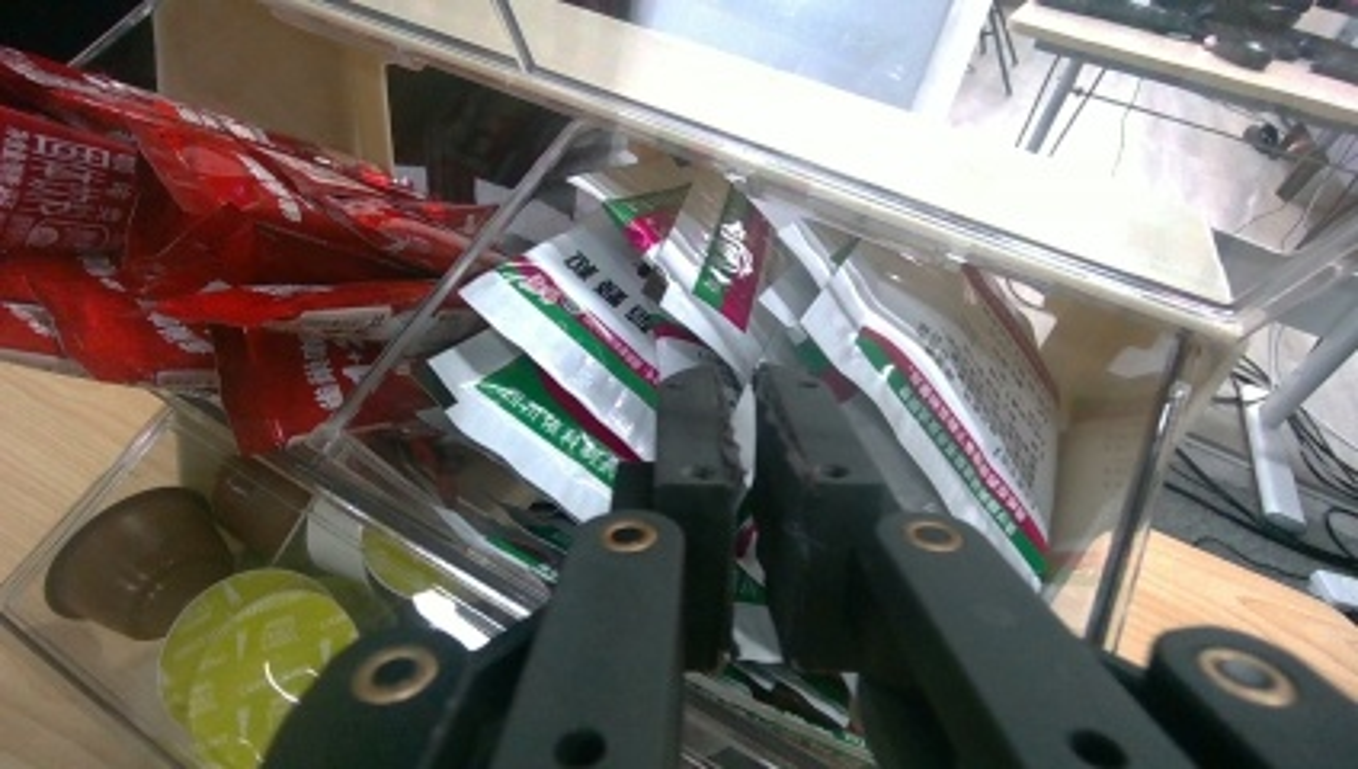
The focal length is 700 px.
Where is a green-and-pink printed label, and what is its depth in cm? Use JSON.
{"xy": [888, 360], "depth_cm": 12.8}
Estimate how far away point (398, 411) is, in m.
0.142
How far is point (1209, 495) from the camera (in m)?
1.476
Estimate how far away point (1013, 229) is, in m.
0.128
